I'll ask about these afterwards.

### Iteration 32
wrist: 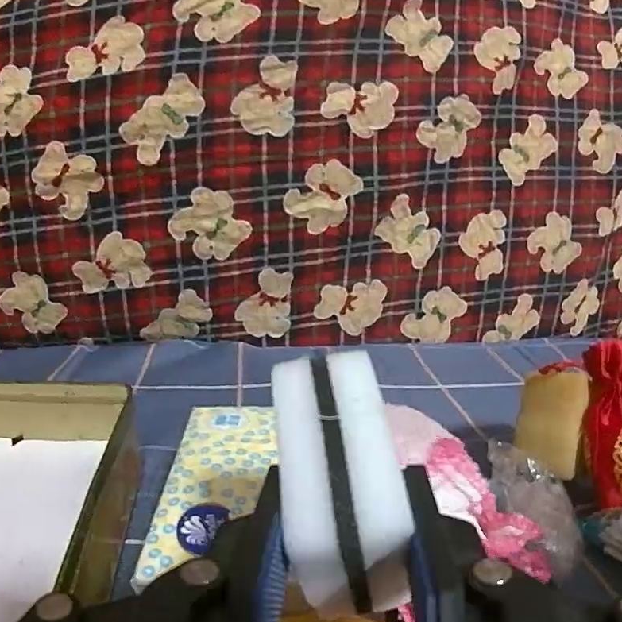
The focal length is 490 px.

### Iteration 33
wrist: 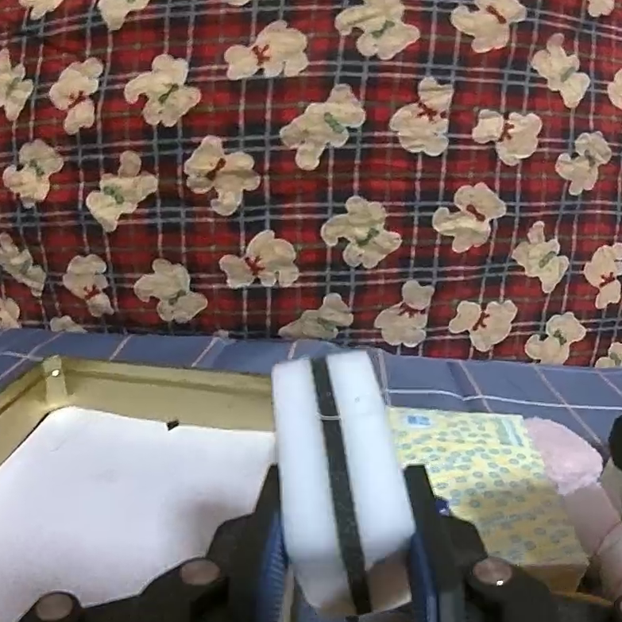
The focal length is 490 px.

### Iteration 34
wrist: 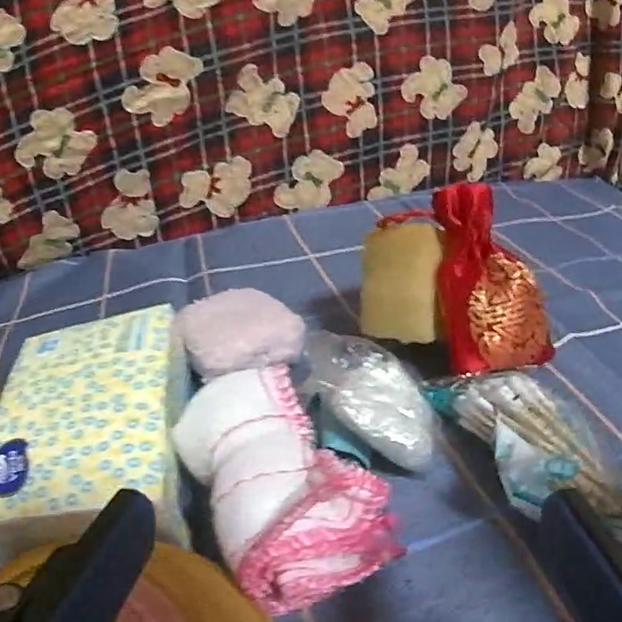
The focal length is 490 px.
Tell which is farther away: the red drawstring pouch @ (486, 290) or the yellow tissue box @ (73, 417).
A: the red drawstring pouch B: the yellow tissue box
A: the red drawstring pouch
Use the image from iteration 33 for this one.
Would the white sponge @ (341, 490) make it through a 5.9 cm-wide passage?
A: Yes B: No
A: Yes
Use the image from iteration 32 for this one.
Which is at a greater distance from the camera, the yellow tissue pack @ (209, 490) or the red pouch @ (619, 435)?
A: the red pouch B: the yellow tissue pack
A: the red pouch
